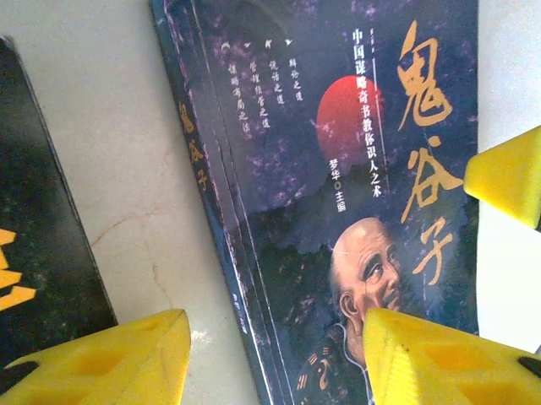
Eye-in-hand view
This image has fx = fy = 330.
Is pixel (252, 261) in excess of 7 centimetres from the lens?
Yes.
